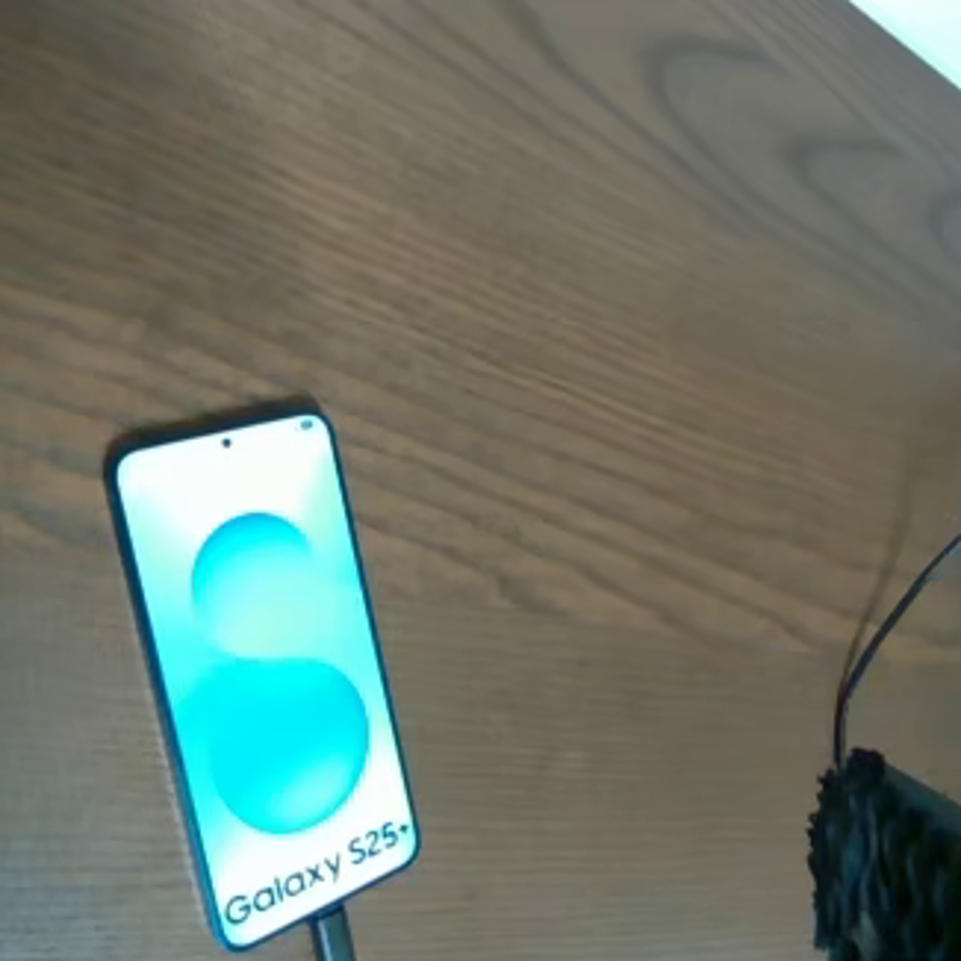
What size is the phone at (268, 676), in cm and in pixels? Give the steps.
Real size ≈ 15.8 cm
Endpoints: (211, 419), (320, 908)
Apparent size = √((320 − 211)² + (908 − 419)²) = 501 px
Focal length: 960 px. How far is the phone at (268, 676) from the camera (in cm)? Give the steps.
Depth = focal length × real size / apparent size = 960 × 15.8 / 501 = 30.3 cm
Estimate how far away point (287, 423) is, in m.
0.305
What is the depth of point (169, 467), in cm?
28.3
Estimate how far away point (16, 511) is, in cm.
26.6
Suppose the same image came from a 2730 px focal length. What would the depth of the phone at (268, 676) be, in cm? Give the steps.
Depth = focal length × real size / apparent size = 2730 × 15.8 / 501 = 86.1 cm
